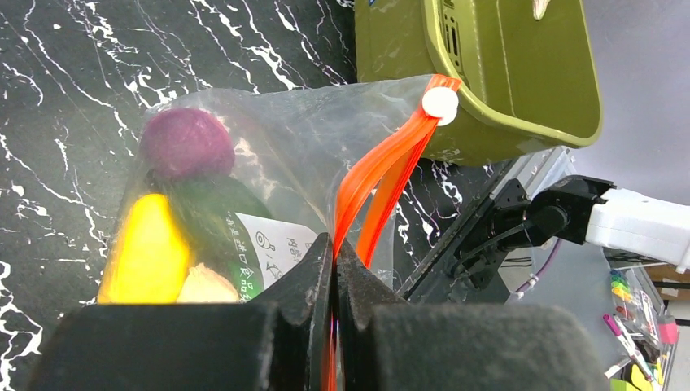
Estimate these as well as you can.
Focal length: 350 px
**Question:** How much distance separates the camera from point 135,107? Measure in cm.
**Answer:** 31.9 cm

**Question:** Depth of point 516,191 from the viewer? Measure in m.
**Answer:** 0.574 m

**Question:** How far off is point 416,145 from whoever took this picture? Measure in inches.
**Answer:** 5.6 in

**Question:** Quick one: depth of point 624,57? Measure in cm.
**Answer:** 54.1 cm

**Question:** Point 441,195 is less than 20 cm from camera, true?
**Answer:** no

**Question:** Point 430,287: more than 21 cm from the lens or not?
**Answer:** yes

